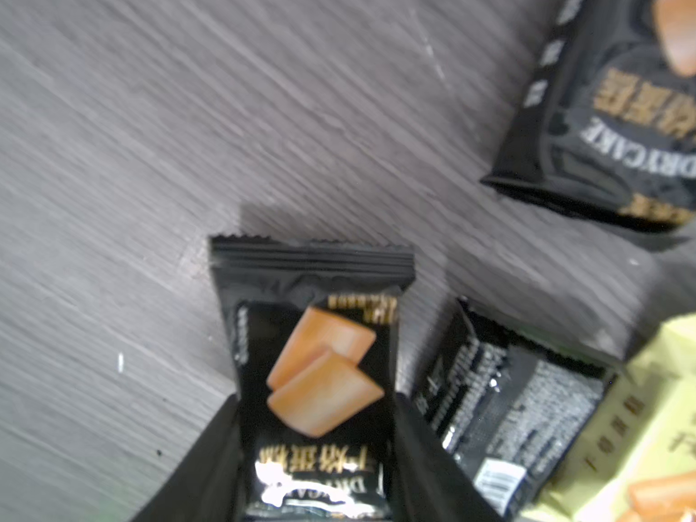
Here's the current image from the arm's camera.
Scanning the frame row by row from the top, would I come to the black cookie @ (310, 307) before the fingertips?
yes
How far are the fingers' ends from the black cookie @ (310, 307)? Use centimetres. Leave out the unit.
4.3
